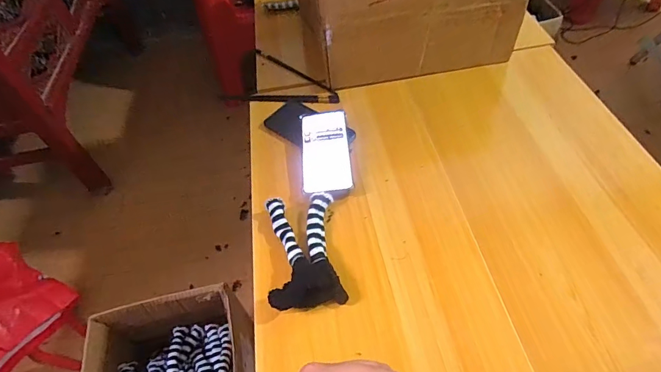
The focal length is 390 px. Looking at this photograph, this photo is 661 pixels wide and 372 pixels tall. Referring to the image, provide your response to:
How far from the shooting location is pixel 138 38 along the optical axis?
172.8 cm

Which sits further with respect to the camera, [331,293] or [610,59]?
[610,59]

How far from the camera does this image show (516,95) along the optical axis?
2.254 feet

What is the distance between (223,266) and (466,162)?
28.70 inches

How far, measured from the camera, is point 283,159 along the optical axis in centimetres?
64.1

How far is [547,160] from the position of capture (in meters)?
0.593

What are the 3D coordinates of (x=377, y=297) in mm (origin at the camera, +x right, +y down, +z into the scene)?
(58, 137, 486)

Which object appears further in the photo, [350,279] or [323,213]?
[323,213]

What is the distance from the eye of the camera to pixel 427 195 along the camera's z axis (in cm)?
57.3

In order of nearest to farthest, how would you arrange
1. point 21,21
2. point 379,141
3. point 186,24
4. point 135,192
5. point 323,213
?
point 323,213 < point 379,141 < point 21,21 < point 135,192 < point 186,24

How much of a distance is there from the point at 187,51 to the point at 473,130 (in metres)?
1.560

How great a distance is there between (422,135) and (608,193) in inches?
10.68

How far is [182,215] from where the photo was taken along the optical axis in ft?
3.690

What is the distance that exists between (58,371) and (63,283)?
0.717 feet

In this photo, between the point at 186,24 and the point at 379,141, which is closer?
the point at 379,141

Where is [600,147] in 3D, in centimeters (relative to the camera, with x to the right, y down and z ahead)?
(40.6, -5.7, 59.3)

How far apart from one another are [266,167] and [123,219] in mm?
717

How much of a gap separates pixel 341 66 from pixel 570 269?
468 millimetres

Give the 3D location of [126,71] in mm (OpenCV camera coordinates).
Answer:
(-898, -506, 1736)

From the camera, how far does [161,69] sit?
180.1 cm

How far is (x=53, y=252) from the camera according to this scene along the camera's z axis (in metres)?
1.090

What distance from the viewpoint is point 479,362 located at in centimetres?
43.0

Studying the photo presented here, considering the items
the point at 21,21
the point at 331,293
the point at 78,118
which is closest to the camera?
the point at 331,293
